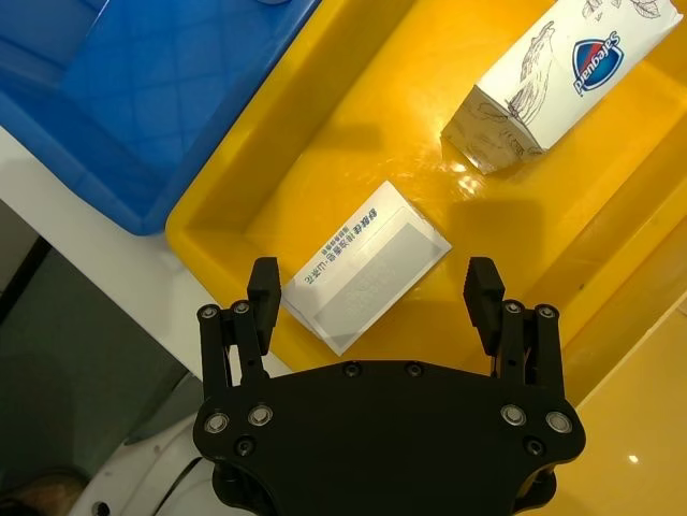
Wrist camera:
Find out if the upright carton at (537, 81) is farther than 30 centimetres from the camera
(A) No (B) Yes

A

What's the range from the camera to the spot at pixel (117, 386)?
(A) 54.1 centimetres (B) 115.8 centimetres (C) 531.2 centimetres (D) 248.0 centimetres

B

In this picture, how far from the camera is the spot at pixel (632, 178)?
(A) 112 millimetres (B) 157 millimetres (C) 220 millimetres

C

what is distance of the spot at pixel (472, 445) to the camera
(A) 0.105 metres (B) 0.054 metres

A

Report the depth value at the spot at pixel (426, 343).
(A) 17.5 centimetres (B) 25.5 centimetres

B

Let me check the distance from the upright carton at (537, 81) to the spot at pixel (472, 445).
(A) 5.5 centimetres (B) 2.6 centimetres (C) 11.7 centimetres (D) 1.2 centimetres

C

